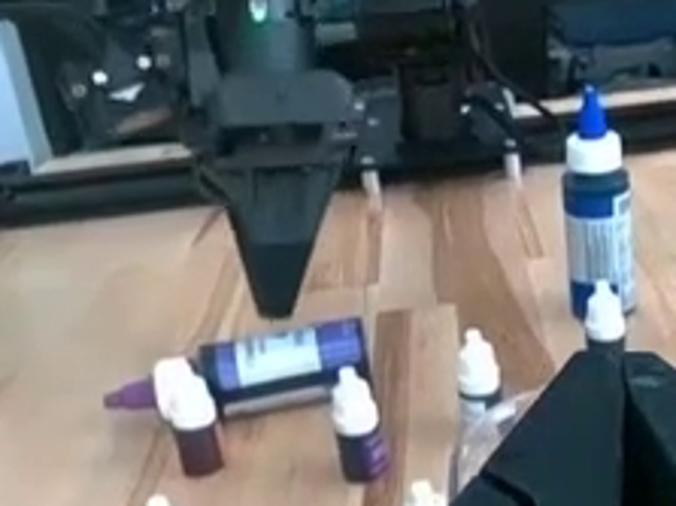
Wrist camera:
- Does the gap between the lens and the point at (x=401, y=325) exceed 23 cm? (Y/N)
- Y.
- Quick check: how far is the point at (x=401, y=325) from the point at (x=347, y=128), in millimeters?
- Estimated: 157 mm.
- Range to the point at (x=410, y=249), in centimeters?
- Maybe 63 cm.
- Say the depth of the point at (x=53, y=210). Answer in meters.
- Approximately 0.80 m.
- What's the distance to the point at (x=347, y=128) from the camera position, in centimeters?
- That's 42 cm.
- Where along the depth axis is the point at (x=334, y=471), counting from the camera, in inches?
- The depth is 17 in.
